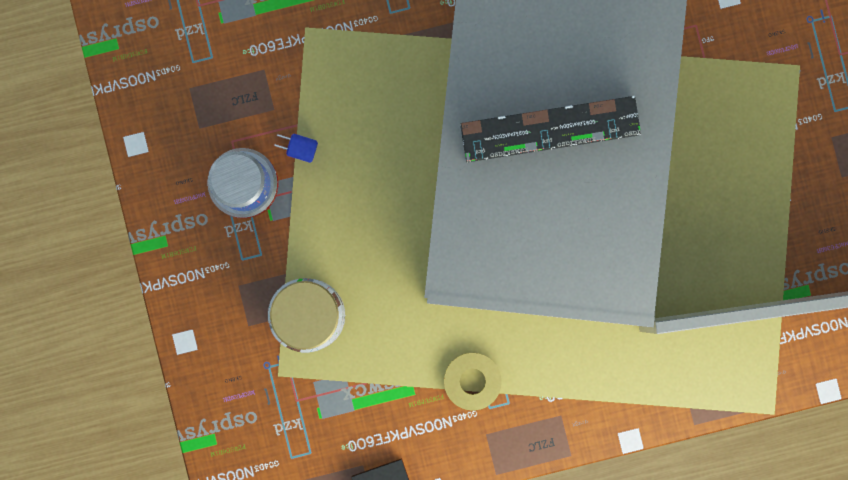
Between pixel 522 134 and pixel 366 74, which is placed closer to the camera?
pixel 522 134

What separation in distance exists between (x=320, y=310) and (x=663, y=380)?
0.45m

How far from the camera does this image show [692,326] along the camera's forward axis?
9.490 ft

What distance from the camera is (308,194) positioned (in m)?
3.14

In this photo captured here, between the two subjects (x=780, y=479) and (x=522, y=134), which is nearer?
(x=522, y=134)

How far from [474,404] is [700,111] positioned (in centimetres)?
45.5

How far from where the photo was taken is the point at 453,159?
114.08 inches

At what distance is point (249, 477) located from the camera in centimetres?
313.0

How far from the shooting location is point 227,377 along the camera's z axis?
313.3 centimetres

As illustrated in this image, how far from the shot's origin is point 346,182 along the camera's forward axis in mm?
3137

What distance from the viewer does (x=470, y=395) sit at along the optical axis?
3111 mm

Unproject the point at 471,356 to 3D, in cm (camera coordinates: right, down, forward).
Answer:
(5.8, 14.2, 311.3)

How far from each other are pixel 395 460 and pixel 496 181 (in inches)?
16.73

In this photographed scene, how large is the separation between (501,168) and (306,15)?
0.39m

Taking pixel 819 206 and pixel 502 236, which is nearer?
pixel 502 236

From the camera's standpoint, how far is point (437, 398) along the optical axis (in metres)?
3.13

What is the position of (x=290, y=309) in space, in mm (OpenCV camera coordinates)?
(-157, 82, 2993)
